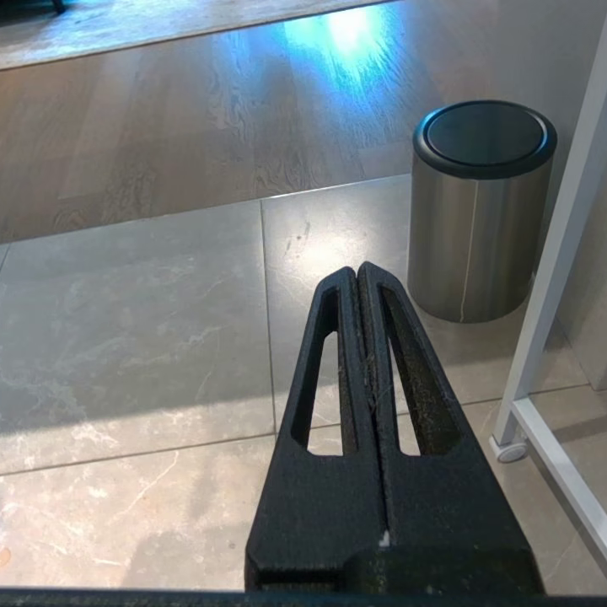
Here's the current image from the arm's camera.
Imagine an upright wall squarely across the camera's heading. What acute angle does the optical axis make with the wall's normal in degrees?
49
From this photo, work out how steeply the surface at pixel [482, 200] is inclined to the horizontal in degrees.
88
